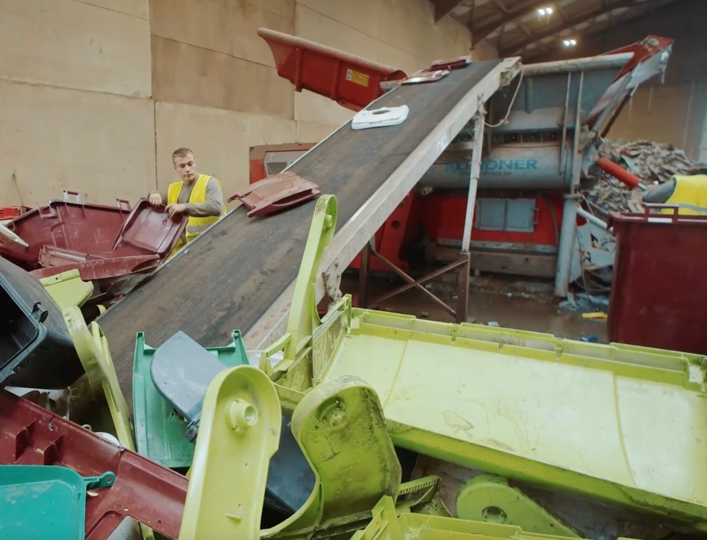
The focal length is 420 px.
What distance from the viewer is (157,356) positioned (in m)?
1.28

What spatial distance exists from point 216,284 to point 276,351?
111 cm

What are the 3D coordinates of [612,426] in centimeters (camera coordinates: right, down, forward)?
(77, 46, 125)

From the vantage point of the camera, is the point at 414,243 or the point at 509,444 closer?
the point at 509,444

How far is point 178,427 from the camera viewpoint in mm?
1303

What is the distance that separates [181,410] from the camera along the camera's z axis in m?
1.14

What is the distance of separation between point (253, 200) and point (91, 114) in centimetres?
311

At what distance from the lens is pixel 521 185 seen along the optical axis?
452 cm

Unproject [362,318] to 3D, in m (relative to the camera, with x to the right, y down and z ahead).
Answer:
(0.04, 0.20, 1.77)

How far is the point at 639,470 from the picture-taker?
1.14 meters

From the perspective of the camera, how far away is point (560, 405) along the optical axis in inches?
52.2

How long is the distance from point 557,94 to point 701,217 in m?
2.01

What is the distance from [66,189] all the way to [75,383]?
3.98m

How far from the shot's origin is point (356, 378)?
0.93m

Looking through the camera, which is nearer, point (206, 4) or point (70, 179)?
point (70, 179)

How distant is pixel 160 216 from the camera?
272 centimetres

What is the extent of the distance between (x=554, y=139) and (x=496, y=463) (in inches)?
157

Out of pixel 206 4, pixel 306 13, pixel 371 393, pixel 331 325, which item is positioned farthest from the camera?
pixel 306 13

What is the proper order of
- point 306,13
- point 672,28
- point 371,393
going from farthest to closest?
point 672,28
point 306,13
point 371,393

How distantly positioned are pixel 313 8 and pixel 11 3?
14.8 ft

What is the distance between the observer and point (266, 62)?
21.4 feet

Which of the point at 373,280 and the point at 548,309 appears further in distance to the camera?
the point at 373,280

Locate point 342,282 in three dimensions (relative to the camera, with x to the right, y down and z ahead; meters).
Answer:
(-0.15, 0.16, 5.44)
